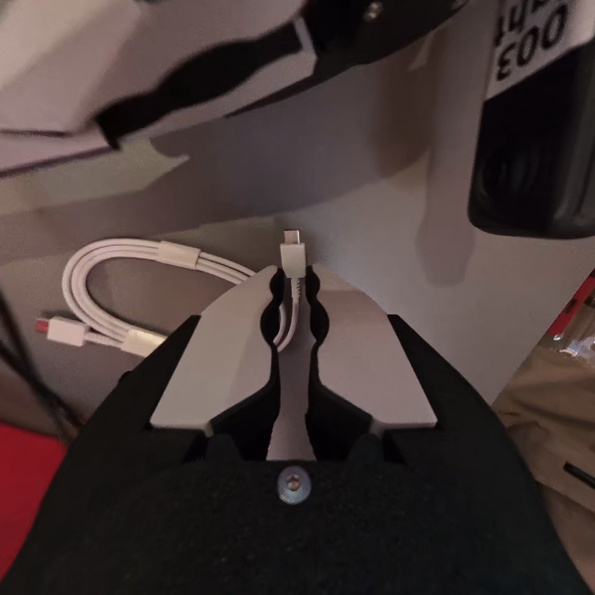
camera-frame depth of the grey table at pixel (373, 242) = 16.1 cm.
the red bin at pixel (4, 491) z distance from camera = 13.1 cm.
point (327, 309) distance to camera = 9.7 cm.
